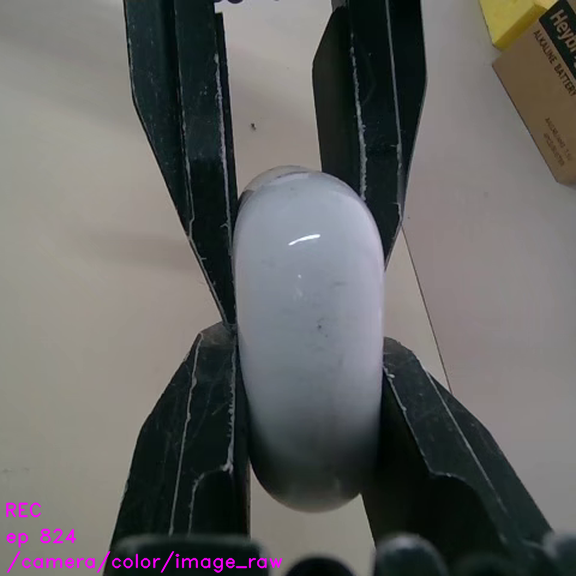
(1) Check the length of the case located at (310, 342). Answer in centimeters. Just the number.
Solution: 5.3
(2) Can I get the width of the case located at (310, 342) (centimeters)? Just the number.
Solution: 2.1
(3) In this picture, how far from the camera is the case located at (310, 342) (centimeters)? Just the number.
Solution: 6.3
